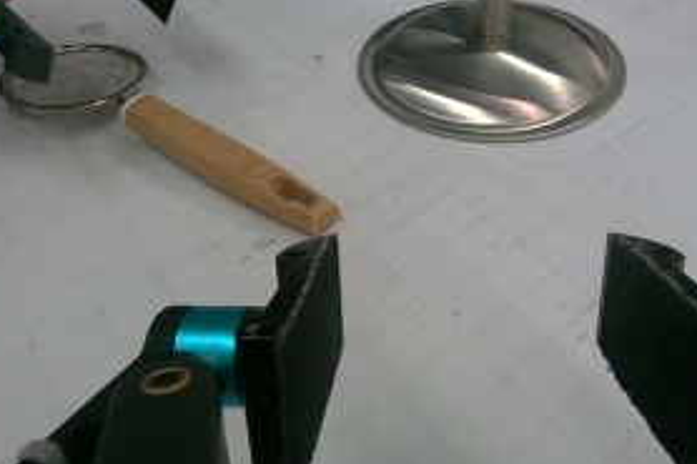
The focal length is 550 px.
Question: To centre the wooden handle by trimming the frame, which side should I trim, right or left?
[A] right [B] left
Answer: A

Question: Does a leftward nudge carry the wooden handle away from the centre or toward the centre of the image?
[A] away from the centre [B] toward the centre
Answer: A

